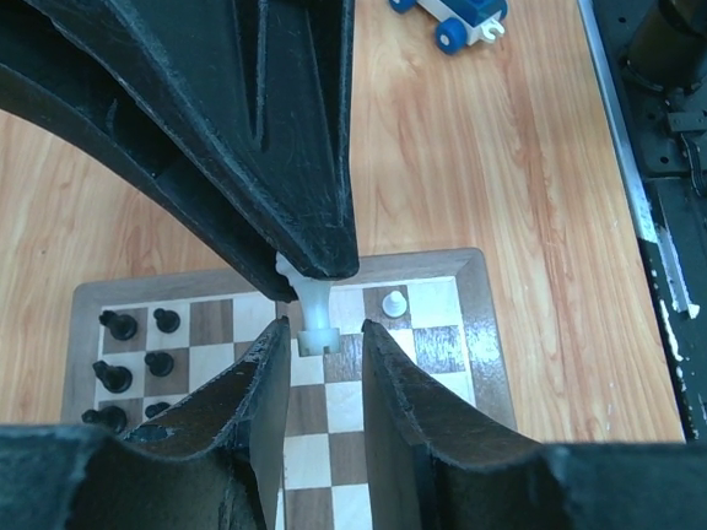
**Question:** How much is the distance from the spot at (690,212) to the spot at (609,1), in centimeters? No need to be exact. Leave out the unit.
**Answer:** 21

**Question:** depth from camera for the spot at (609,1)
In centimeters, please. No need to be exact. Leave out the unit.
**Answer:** 47

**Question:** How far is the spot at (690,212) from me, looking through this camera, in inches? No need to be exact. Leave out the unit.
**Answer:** 16

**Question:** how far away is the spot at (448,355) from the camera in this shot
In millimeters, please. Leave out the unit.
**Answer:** 342

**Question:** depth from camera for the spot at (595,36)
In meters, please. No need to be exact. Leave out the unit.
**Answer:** 0.47

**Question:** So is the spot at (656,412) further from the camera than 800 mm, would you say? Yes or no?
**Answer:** no

